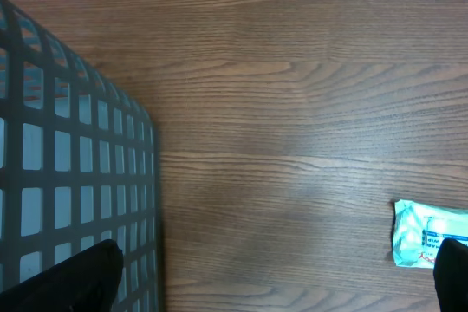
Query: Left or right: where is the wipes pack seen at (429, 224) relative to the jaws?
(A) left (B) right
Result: B
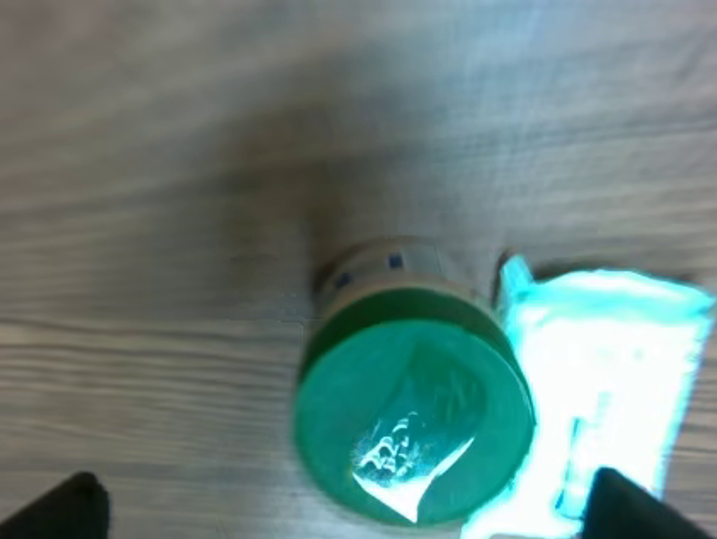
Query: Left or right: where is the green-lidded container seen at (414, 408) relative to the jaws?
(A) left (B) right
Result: B
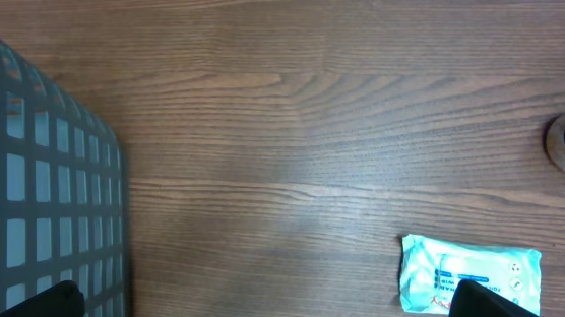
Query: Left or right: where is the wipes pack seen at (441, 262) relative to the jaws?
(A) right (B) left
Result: A
